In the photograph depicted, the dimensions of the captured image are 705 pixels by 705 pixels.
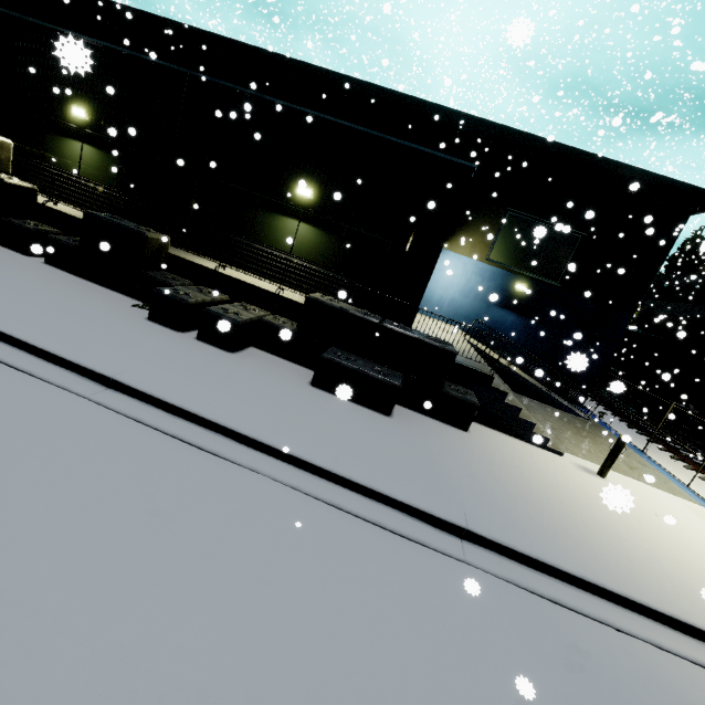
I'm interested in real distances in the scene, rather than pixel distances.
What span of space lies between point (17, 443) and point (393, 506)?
489cm

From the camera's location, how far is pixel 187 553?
3.64 meters

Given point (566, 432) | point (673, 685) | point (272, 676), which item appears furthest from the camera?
point (566, 432)

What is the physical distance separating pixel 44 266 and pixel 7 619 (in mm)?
10093

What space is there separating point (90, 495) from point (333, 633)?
9.71ft

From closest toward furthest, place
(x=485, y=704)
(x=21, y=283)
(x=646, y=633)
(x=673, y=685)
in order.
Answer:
(x=485, y=704), (x=673, y=685), (x=646, y=633), (x=21, y=283)

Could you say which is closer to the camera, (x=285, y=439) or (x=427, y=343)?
(x=285, y=439)

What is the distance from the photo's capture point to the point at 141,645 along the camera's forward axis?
110 inches

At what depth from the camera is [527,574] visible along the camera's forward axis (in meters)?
4.98

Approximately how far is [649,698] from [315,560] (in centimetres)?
395

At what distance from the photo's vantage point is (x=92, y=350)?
20.6ft

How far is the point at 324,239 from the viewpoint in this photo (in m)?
11.2

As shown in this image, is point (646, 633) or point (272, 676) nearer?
point (272, 676)

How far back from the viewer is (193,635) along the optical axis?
2.97 metres

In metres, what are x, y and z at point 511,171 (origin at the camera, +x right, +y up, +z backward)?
(7.68, 8.73, -17.09)

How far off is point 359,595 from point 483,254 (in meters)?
17.4

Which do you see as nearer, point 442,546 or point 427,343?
point 442,546

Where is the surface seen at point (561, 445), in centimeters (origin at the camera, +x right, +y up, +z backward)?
(642, -286, -1083)

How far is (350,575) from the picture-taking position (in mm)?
4062

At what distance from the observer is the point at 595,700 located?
12.0 ft

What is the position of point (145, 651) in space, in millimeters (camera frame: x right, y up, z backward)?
(-1613, -2330, -2757)

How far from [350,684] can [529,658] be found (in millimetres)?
2167

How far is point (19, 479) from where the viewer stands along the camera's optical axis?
3.78 meters
